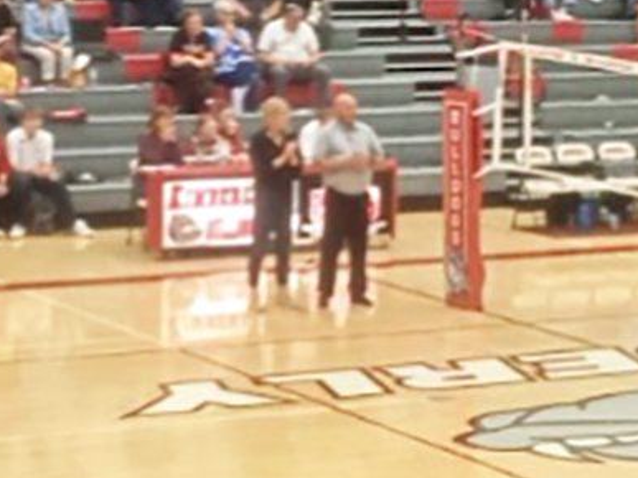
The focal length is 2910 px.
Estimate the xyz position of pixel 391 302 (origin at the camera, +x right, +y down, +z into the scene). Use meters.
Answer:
(0.54, 0.47, 21.82)

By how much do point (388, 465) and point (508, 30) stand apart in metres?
15.6

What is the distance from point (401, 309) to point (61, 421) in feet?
15.7

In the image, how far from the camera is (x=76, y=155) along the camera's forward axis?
88.8ft

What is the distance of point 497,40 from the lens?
30787 millimetres

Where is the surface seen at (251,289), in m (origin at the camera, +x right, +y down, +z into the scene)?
(-0.49, 0.37, 21.93)

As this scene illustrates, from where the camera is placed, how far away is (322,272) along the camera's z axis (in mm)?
21434

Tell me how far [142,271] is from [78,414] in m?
6.27

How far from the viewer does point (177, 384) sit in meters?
18.4

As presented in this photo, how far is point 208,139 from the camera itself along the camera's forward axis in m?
25.9

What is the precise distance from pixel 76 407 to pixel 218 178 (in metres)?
7.03

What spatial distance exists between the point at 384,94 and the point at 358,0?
2096mm

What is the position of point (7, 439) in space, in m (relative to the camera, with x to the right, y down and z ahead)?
(-1.73, 1.12, 16.67)

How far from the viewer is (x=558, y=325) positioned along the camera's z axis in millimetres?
20711

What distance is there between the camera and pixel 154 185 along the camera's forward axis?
24.3m

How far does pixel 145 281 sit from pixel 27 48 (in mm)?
5688

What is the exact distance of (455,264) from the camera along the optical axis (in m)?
21.5

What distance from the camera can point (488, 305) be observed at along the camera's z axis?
21641 millimetres
